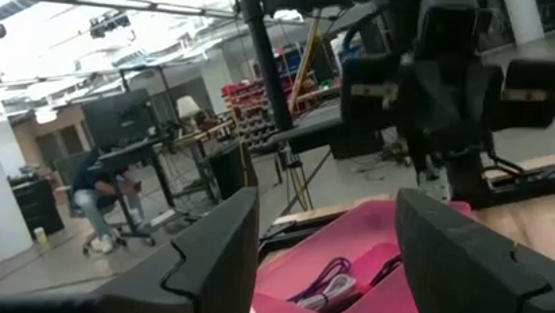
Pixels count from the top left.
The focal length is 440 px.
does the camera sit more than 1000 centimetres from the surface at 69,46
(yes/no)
No
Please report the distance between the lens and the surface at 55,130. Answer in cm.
About 514 centimetres
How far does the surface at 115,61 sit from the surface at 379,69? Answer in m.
About 5.23 metres
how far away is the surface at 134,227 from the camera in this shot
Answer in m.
About 4.22 metres
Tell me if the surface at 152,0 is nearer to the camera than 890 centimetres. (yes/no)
Yes
